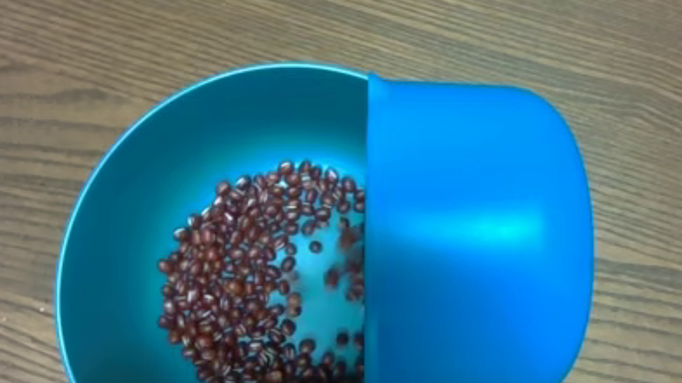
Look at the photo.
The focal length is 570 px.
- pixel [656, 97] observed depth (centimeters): 32.7
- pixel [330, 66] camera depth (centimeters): 21.9
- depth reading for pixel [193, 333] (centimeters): 25.4
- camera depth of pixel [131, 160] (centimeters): 22.5
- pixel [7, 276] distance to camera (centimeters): 30.8
